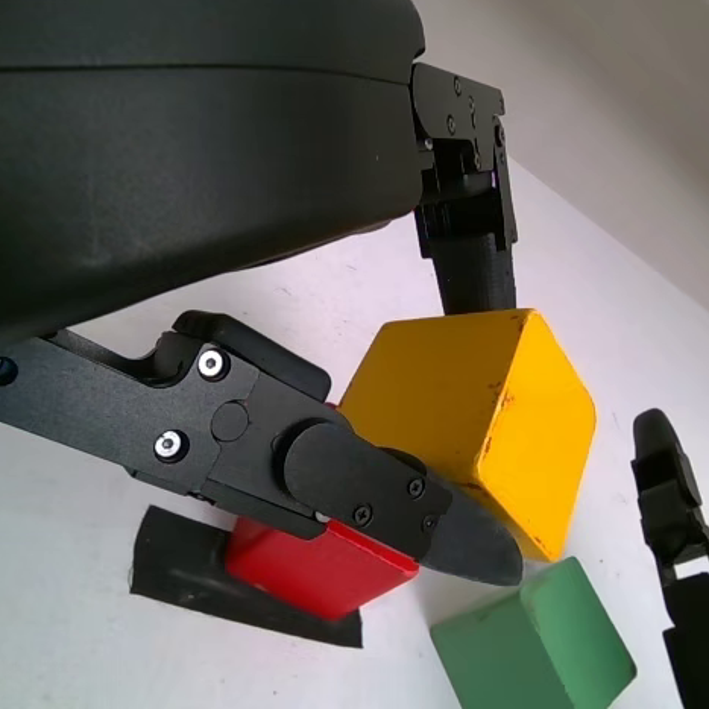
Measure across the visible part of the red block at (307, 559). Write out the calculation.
Actual size ≈ 5.0 cm
Endpoints: (237, 525), (379, 594)
Size in pixels = √((379 − 237)² + (594 − 525)²) = 158 px
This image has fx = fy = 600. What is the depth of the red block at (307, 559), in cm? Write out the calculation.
Distance = focal length × actual size / size in pixels = 600 × 5.0 / 158 = 19.0 cm
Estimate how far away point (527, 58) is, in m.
0.460
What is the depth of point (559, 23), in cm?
43.4
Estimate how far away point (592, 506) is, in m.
0.355
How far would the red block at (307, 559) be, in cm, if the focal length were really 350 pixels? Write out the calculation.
Distance = focal length × actual size / size in pixels = 350 × 5.0 / 158 = 11.1 cm
